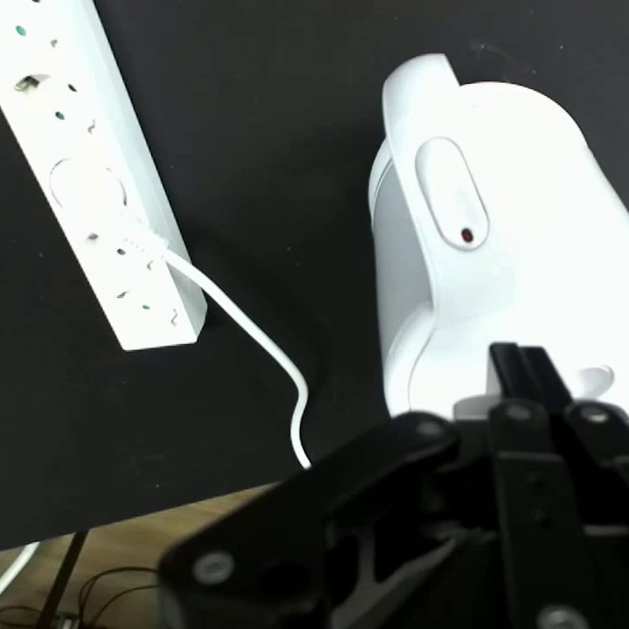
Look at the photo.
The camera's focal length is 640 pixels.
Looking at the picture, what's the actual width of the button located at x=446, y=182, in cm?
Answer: 1.8 centimetres
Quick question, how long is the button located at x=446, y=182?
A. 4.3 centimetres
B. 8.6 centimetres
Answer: A
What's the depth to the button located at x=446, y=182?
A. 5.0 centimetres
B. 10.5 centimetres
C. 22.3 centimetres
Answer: C
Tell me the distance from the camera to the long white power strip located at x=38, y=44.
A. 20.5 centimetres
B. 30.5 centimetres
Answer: B
